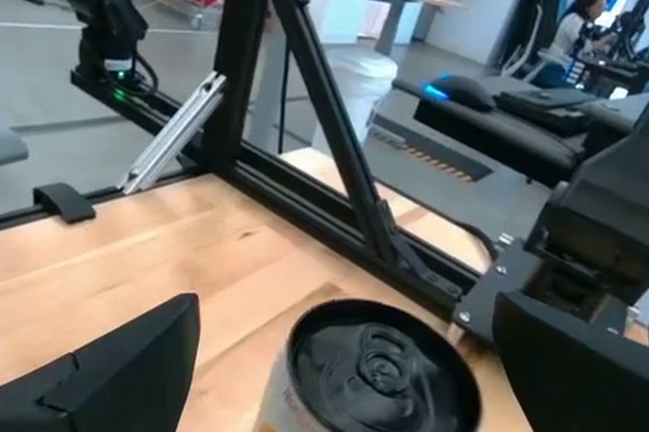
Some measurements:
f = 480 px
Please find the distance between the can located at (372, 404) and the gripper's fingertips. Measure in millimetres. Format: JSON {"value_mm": 27}
